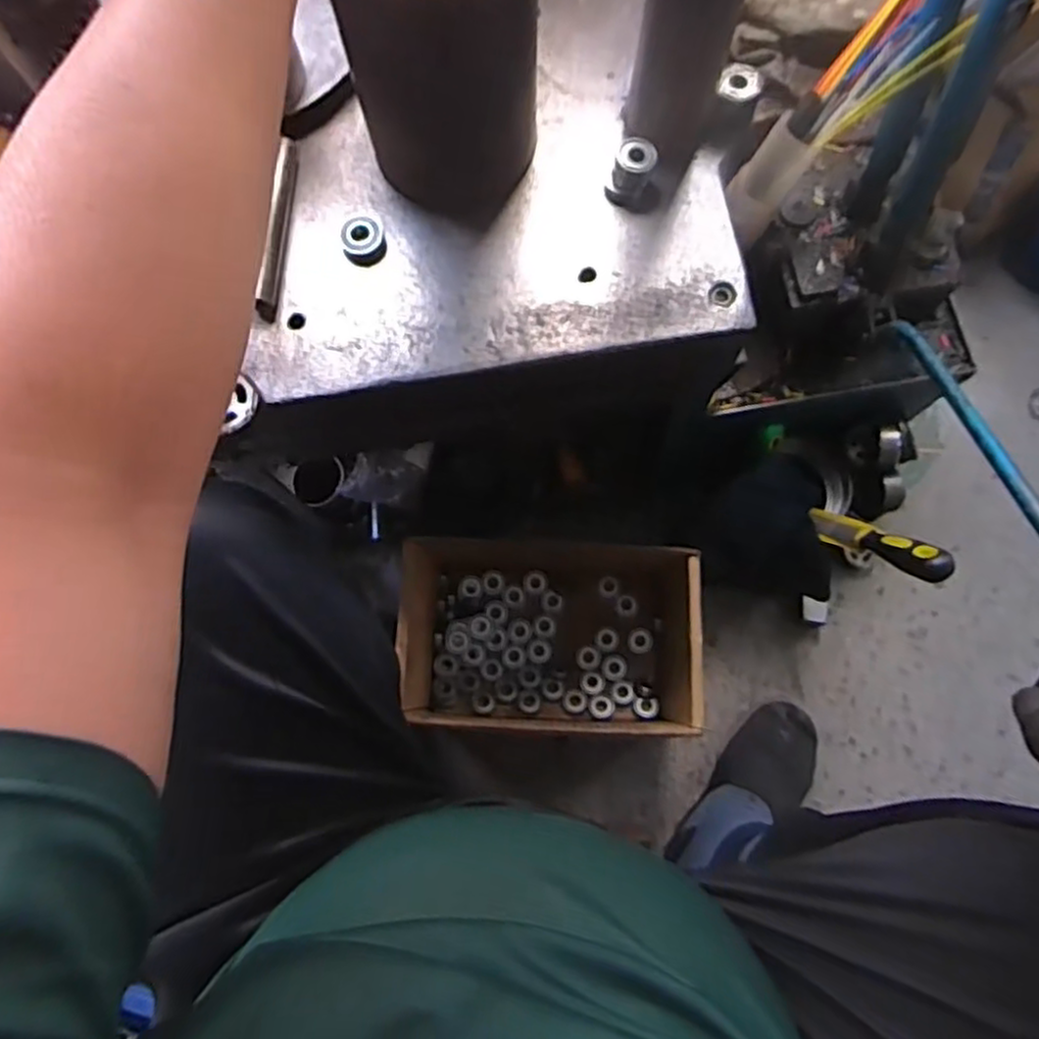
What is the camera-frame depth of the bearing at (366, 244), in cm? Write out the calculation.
Opposite edges: (364, 216), (364, 267)
Actual size parallel to the image plane ~ 4.0 cm
Apparent size = 267 - 216 = 51 px
Focal length ~ 710 px
Depth = focal length * actual size / apparent size = 710 * 4.0 / 51 = 55.7 cm
